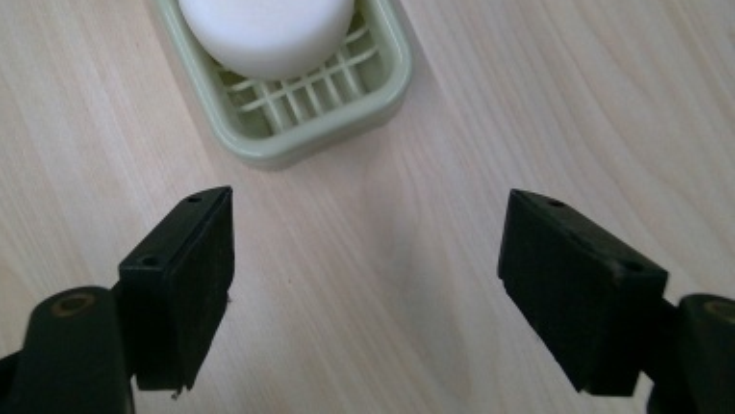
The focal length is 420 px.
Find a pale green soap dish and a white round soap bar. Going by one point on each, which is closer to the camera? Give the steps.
Pale green soap dish: at (304, 129), depth ≈ 16.4 cm
White round soap bar: at (262, 2), depth ≈ 14.3 cm
Comparison: 14.3 < 16.4
Answer: white round soap bar
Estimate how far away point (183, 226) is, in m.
0.08
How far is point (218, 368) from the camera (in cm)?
19.1
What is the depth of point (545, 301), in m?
0.08
